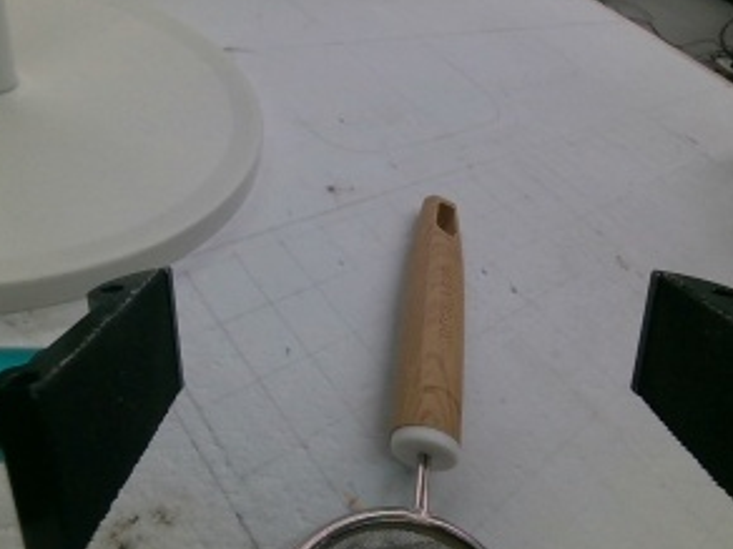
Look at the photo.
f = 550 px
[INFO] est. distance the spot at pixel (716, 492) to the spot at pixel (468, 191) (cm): 16.0
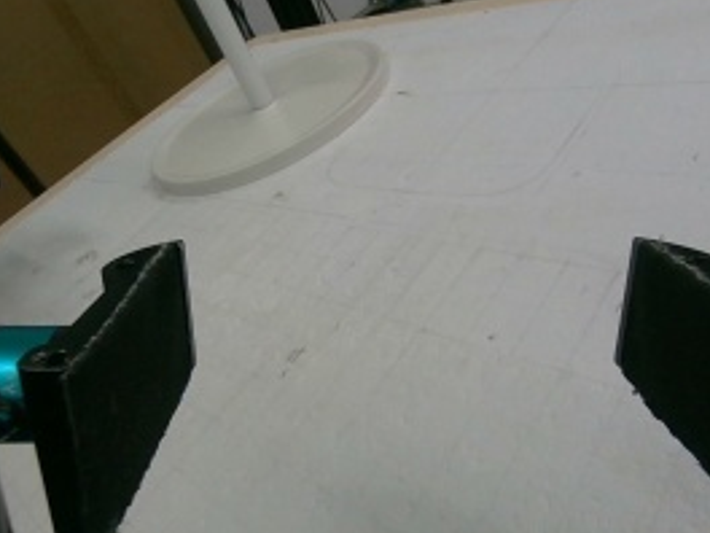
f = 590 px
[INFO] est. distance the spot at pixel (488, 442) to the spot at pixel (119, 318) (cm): 13.9
